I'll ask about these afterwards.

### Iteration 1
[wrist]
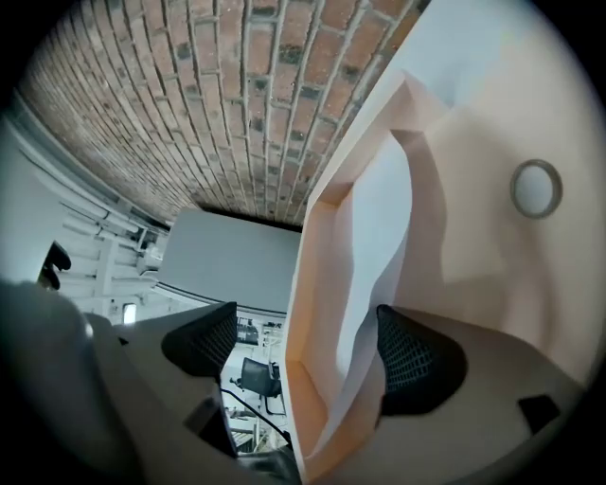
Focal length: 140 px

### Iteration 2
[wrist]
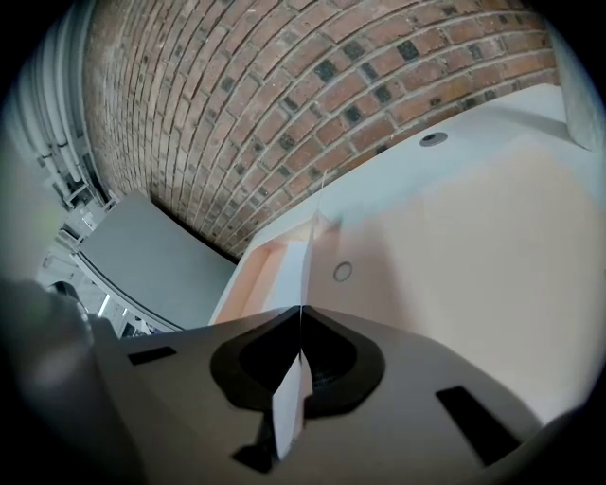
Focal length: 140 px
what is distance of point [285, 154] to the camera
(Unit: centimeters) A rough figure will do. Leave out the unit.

38

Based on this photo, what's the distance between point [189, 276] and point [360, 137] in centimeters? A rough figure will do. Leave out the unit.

99

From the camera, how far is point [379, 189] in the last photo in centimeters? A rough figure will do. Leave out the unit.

23

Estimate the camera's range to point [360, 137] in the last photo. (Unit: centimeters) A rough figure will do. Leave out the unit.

30

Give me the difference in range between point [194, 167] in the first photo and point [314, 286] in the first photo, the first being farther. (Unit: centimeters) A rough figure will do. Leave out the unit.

29

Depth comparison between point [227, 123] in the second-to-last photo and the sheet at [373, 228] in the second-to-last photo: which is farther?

point [227, 123] in the second-to-last photo

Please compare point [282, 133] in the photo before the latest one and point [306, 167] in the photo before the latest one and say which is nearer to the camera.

point [282, 133] in the photo before the latest one

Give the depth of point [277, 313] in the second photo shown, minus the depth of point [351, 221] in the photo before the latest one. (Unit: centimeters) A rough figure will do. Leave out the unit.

-9

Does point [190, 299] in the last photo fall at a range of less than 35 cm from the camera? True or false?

false

